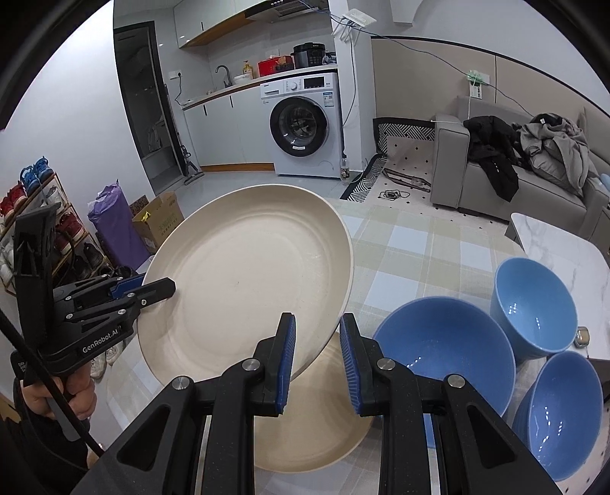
Question: Let me know the depth of the spot at 369,439. Use inches.
Answer: 9.2 inches

Question: Let me know the depth of the spot at 410,222. Use inches.
Answer: 21.8 inches

Question: Let me know the depth of the spot at 353,346. Use inches.
Answer: 3.7 inches

Question: Let me know the depth of the spot at 316,408. Use inches.
Answer: 10.3 inches

